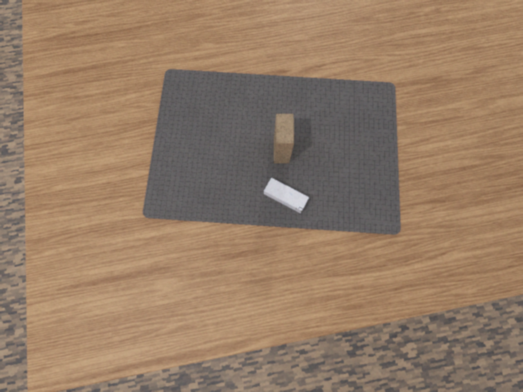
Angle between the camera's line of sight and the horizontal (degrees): 76°
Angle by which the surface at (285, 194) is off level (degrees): 0°
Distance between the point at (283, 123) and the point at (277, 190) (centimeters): 13.4 cm
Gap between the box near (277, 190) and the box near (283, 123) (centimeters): 4.1 cm
